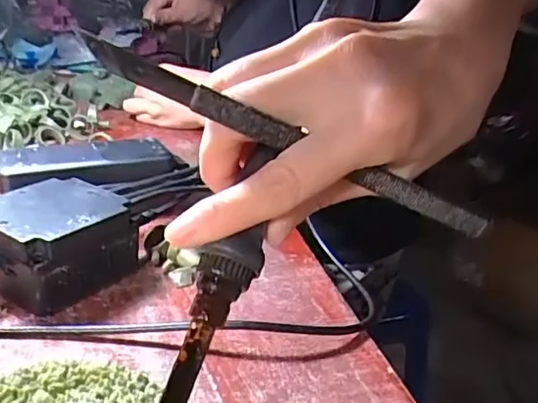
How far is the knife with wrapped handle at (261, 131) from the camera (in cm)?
18.8
